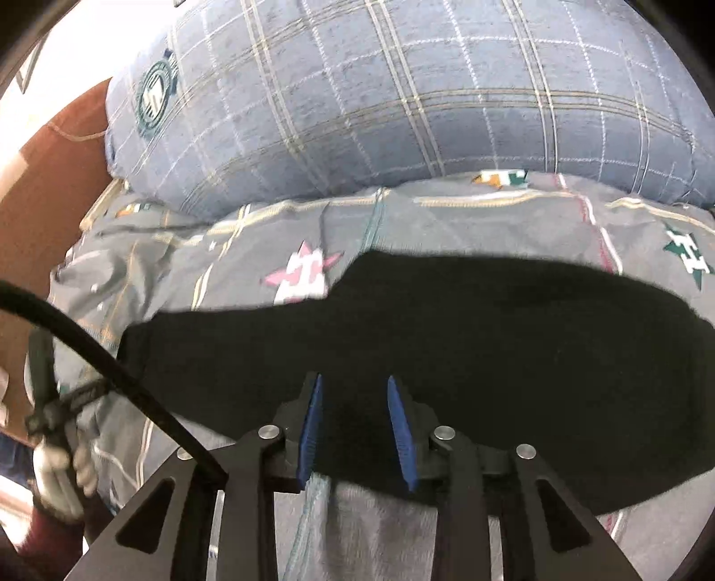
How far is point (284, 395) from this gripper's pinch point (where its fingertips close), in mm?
72

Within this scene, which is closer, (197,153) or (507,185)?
(507,185)

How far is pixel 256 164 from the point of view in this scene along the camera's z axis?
0.341 metres

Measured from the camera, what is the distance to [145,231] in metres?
0.385

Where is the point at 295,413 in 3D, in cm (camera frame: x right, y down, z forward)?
(-2.0, 3.8, 9.0)

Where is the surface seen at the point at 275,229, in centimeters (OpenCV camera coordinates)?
(-10.0, -9.7, 33.2)

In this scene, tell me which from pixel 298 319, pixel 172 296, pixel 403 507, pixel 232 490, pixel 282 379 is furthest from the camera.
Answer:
pixel 172 296

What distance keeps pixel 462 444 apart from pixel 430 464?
12mm

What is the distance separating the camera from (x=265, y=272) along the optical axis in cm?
28.2

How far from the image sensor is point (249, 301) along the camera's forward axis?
26.2cm

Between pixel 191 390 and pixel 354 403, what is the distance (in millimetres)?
163

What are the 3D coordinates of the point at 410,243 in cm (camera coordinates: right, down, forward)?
(5.1, -5.5, 23.7)

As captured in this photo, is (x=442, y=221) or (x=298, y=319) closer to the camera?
(x=298, y=319)

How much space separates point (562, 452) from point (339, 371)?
14.0 centimetres

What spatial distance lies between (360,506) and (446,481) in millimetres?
104

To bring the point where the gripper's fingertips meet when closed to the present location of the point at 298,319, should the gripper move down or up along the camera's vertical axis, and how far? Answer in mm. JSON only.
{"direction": "up", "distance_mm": 26}

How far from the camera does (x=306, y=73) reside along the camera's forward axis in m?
0.240

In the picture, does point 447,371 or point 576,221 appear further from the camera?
point 576,221

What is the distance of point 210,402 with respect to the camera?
199 millimetres

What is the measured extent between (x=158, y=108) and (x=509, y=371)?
23.26 inches

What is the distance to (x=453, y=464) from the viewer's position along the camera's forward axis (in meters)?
0.063

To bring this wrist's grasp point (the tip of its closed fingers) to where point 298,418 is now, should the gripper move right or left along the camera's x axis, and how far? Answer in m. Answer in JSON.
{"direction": "left", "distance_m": 0.020}

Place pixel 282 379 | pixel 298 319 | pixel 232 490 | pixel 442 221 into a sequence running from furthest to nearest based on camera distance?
pixel 442 221 > pixel 298 319 > pixel 282 379 > pixel 232 490

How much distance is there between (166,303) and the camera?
0.329m

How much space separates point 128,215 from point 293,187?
0.354 m

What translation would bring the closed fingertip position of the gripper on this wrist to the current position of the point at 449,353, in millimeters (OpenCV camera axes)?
(52, -10, 15)

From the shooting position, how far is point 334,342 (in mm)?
181
